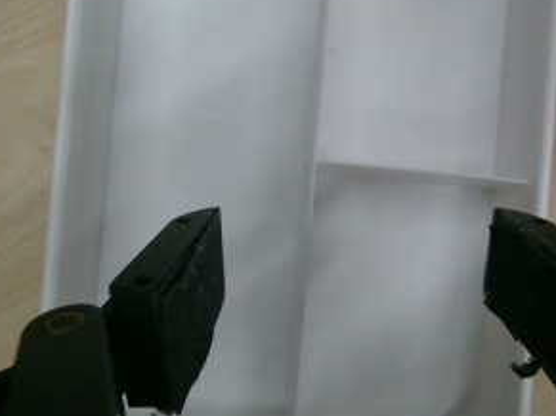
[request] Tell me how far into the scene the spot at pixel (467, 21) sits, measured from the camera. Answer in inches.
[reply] I'd say 6.3 in.
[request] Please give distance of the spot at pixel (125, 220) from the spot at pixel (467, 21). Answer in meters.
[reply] That's roughly 0.153 m.
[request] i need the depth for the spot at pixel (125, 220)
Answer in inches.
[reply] Depth: 6.3 in.
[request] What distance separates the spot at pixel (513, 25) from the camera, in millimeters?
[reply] Somewhere near 157 mm.
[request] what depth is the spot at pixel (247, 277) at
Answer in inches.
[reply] Looks like 6.2 in.
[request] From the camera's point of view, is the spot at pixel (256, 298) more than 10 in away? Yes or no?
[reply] no
